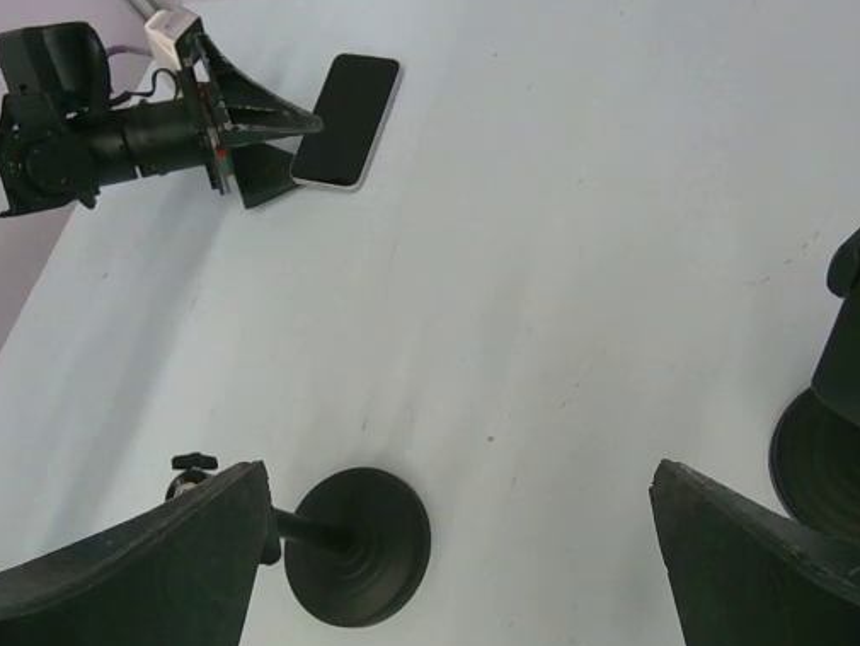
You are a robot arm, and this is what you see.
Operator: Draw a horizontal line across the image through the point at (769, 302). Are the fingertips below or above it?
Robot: In the image, the fingertips are below the point at (769, 302).
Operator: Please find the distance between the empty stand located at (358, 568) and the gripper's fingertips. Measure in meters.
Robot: The empty stand located at (358, 568) is 0.335 m away.
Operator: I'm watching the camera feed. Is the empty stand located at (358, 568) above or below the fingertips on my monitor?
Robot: In the image, the empty stand located at (358, 568) is below the fingertips.
